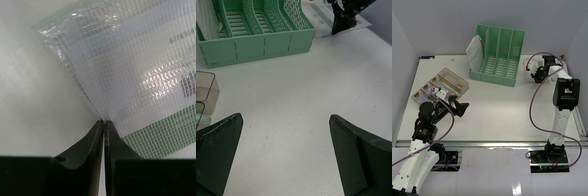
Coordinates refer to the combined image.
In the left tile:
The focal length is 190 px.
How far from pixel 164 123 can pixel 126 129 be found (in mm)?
33

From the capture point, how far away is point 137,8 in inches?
4.78

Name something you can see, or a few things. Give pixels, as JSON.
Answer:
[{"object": "clear mesh pouch", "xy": [165, 58]}]

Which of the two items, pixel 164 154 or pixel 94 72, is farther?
pixel 164 154

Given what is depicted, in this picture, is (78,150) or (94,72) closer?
(78,150)

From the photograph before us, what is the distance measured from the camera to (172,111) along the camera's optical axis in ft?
0.492

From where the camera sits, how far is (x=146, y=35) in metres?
0.128

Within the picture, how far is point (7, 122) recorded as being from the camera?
0.461ft

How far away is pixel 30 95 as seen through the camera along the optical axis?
0.444 ft

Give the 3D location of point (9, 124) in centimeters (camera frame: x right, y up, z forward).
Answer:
(-6.5, -1.9, 14.1)

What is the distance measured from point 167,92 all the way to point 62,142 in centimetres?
9.2

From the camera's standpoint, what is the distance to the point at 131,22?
0.407ft

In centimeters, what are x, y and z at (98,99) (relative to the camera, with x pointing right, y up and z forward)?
(0.0, -0.1, 14.1)

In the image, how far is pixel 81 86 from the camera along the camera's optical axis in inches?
5.38

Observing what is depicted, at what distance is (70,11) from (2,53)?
0.165 ft

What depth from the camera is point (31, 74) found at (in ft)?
0.429

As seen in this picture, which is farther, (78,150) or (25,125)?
(25,125)
